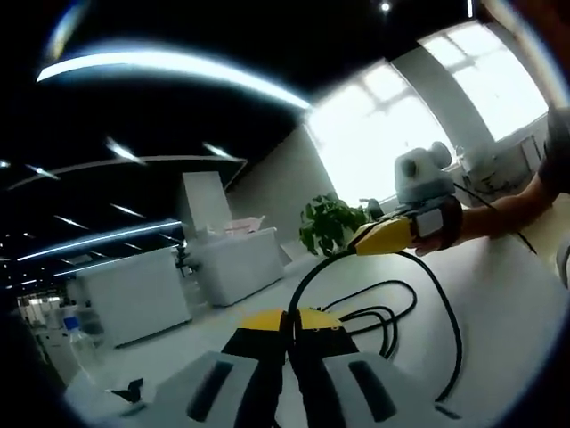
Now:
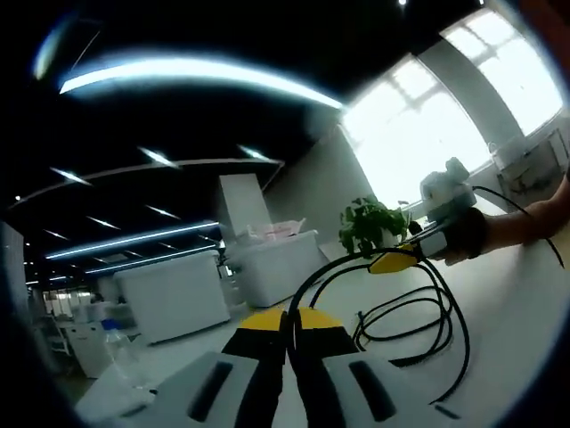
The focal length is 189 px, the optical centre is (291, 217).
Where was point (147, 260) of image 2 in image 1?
[111, 261]
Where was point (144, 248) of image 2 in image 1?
[109, 248]
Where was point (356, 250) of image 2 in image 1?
[317, 247]
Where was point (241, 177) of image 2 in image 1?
[204, 175]
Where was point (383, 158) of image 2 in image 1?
[347, 158]
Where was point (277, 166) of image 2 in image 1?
[240, 164]
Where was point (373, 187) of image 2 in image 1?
[335, 187]
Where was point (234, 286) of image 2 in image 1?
[197, 286]
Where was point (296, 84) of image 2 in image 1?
[265, 82]
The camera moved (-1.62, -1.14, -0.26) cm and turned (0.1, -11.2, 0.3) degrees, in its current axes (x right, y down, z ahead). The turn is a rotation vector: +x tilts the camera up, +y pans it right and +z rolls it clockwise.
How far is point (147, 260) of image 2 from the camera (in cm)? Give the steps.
Same point in image 1: (111, 261)
Lens distortion: too large to triangulate
Depth ≈ 392.9 cm
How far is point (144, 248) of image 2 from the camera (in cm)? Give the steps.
Same point in image 1: (109, 248)
Lens distortion: too large to triangulate
Depth ≈ 381.5 cm
